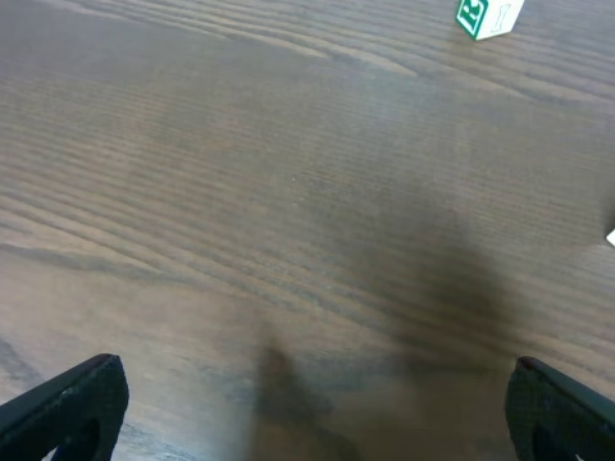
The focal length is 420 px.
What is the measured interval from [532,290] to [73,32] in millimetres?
349

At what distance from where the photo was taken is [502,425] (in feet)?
0.556

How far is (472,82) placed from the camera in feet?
0.904

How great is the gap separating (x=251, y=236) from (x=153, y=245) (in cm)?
5.1

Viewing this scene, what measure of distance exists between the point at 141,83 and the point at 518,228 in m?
0.250

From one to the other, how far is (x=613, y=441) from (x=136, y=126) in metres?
0.266

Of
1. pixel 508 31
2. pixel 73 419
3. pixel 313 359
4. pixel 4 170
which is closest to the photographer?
pixel 73 419

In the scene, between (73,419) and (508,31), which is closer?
(73,419)

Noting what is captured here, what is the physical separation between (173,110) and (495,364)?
0.231m

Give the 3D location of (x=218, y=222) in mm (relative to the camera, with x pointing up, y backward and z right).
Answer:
(4, -222, -47)

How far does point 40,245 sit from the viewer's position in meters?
0.215

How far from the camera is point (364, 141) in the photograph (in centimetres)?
25.0

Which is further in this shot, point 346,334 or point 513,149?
point 513,149

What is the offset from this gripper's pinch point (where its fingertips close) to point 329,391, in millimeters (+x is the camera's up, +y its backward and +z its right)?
(-35, -82, 9)

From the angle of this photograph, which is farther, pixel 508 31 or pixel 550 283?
pixel 508 31

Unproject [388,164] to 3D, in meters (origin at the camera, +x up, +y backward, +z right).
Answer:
(0.038, -0.241, 0.047)

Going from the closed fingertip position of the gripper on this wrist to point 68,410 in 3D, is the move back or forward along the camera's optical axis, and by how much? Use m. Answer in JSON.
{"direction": "back", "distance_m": 0.020}

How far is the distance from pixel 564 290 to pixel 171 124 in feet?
0.779

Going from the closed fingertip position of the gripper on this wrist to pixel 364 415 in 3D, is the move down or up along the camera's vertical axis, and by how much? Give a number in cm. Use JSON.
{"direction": "down", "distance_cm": 4.3}

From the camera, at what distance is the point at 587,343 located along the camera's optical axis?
18.6 centimetres

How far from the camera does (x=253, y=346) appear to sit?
18.8 cm

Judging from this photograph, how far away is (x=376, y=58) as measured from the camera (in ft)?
0.950

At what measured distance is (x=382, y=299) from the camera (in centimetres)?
19.9

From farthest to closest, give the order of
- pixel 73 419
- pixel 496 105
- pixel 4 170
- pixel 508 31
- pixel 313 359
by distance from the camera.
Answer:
pixel 508 31, pixel 496 105, pixel 4 170, pixel 313 359, pixel 73 419

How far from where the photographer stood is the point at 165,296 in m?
0.201

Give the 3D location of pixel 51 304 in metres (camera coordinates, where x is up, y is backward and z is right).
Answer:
(-0.035, -0.199, -0.122)

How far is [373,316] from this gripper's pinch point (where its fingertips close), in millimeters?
104
